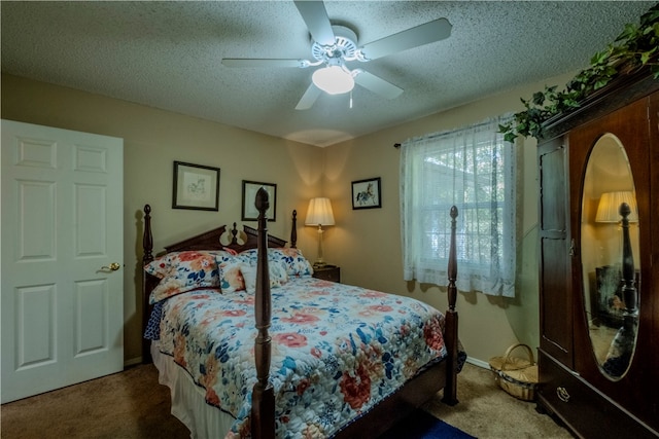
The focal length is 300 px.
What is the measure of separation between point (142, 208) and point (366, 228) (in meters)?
2.41

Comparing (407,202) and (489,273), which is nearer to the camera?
(489,273)

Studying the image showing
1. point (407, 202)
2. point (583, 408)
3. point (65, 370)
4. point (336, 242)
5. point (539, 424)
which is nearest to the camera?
point (583, 408)

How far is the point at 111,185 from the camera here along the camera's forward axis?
2.51 m

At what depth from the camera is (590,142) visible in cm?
156

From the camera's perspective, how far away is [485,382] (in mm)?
2373

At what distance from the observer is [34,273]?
219 centimetres

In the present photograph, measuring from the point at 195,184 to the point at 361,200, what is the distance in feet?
6.32

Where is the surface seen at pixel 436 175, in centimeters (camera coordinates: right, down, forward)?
(107, -44, 297)

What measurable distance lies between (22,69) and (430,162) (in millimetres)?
3439

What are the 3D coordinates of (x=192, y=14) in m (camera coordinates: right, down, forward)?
(-0.76, -1.13, 1.64)

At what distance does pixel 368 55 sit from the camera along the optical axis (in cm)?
167

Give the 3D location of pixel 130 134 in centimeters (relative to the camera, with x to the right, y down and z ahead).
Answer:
(-186, -80, 277)

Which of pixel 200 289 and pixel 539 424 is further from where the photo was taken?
pixel 200 289

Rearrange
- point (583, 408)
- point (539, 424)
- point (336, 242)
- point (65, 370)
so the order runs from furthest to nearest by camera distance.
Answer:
point (336, 242) > point (65, 370) > point (539, 424) > point (583, 408)

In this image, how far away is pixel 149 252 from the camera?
108 inches

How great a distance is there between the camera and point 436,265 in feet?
9.75

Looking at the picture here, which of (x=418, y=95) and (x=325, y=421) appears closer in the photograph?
(x=325, y=421)

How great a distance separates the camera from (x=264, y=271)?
1168 mm

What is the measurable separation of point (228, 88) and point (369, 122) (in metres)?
1.55

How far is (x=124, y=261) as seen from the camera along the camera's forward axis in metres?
2.66

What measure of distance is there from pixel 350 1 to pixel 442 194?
192cm

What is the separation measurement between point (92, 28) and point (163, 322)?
2000mm
